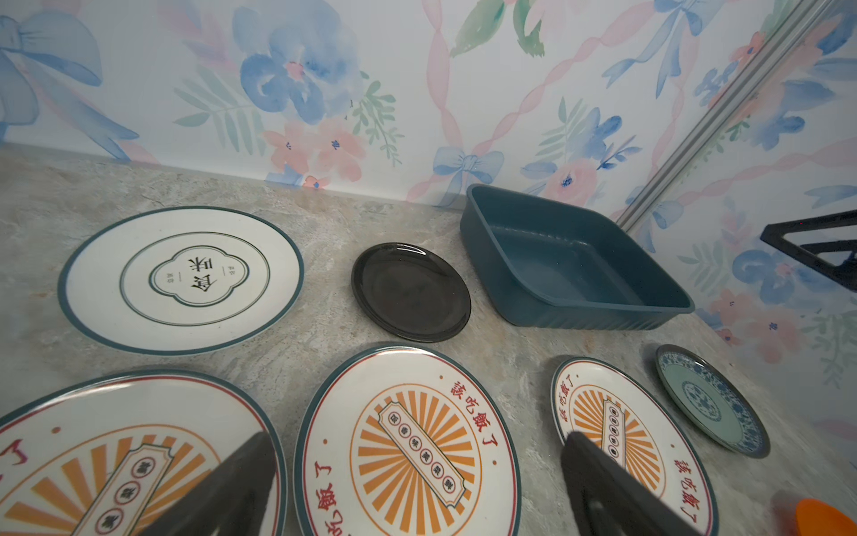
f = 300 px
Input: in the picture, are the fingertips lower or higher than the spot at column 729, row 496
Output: higher
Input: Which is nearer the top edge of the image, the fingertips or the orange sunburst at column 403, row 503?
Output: the fingertips
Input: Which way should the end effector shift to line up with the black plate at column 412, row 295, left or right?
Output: left
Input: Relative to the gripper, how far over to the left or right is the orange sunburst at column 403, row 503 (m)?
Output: left by 0.014 m
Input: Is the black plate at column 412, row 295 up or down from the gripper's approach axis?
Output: down
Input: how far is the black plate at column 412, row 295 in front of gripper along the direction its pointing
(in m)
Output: 0.255 m
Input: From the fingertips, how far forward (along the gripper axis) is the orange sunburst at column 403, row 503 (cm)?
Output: 6.3 cm
